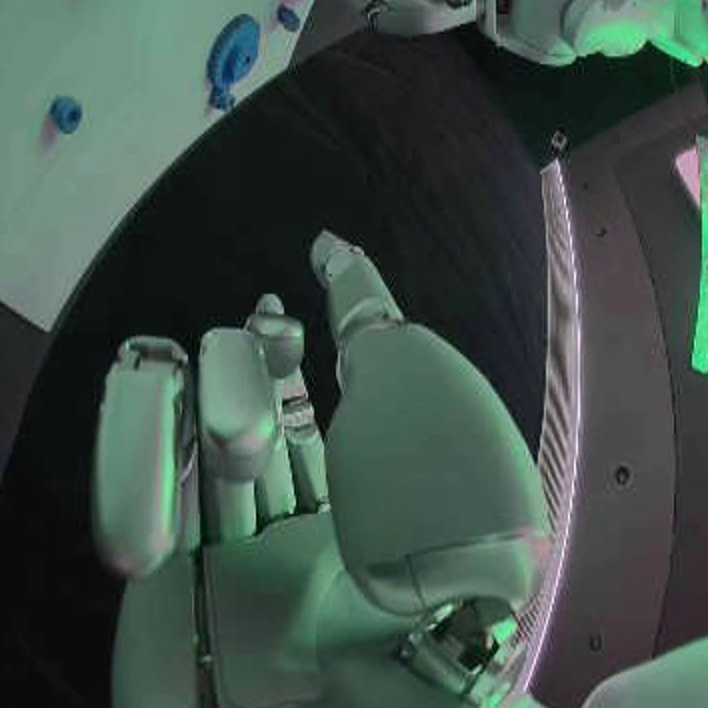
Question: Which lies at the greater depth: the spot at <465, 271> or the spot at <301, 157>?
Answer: The spot at <465, 271>

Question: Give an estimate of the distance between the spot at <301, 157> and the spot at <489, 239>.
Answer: 94.7 centimeters

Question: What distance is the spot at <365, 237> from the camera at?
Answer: 77.3 centimeters

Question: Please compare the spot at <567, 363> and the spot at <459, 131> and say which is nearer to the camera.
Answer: The spot at <459, 131>

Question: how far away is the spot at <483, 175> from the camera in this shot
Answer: 123.3 centimeters

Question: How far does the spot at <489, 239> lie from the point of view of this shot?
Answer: 116.7 centimeters

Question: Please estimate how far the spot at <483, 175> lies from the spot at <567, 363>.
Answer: 103.8 centimeters

